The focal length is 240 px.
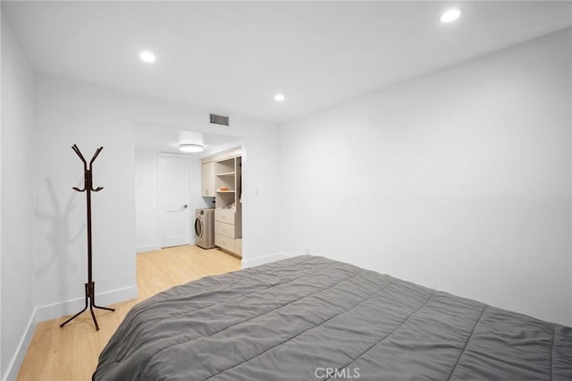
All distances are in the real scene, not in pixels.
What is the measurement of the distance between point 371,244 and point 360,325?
2078mm

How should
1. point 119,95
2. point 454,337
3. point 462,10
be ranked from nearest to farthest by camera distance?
point 454,337 → point 462,10 → point 119,95

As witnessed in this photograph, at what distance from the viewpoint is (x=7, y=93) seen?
1697mm

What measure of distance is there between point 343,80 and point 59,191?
3.33 metres

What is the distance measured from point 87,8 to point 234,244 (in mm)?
4087

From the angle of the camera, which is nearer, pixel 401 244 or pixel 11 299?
pixel 11 299

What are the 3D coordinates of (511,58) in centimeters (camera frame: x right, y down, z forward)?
(197, -115, 212)

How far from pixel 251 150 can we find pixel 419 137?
2545 millimetres

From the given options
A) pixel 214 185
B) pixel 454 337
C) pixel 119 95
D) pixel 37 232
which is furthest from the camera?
pixel 214 185

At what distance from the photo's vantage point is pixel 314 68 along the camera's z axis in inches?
97.7

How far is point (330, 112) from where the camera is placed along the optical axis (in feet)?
12.0

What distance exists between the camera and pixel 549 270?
1.95 meters

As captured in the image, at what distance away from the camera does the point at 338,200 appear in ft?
11.7

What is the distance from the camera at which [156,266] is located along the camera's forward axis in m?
4.45

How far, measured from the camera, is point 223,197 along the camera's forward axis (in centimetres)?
583

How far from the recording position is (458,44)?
6.81ft

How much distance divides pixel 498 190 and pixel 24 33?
4.12m

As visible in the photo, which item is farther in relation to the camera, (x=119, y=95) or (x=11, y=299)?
(x=119, y=95)

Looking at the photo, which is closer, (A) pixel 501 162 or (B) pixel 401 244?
(A) pixel 501 162

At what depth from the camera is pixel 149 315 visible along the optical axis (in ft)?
4.17

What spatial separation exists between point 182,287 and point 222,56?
198 centimetres

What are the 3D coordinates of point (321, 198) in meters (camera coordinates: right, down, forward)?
(0.55, 0.13, 3.80)

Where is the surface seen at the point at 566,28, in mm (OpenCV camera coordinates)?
(2161, -1251, 1870)
